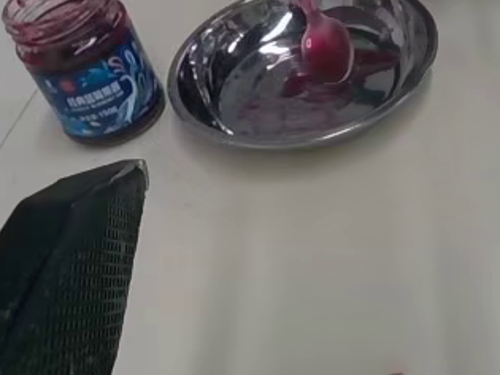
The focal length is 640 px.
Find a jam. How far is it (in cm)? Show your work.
Pixel: (69, 26)
Endpoints: (36, 82), (136, 32)
Size in pixels = sqrt((136 - 36)**2 + (82 - 32)**2) = 112 px
Physical size ~ 5.4 cm
Distance from the camera = focal length * physical size / size in pixels = 640 * 5.4 / 112 = 30.9 cm
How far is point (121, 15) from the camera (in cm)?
31.7
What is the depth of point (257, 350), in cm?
23.7
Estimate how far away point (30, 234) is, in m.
0.071
